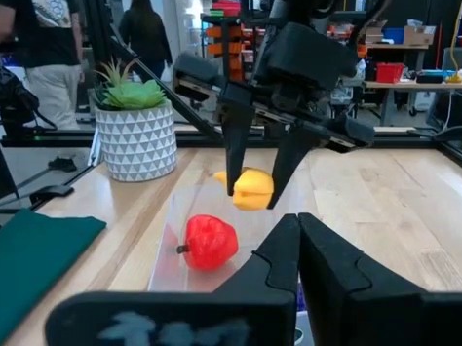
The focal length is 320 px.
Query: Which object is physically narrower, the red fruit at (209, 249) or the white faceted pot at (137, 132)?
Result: The red fruit
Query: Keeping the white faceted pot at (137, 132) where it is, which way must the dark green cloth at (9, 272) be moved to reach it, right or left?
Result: Right
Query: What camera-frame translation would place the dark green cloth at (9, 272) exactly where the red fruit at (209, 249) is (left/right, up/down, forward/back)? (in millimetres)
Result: Right by 212 millimetres, up by 26 millimetres and back by 3 millimetres
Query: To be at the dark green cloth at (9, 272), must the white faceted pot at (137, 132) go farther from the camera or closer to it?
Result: Closer
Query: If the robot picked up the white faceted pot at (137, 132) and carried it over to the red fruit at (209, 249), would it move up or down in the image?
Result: Down
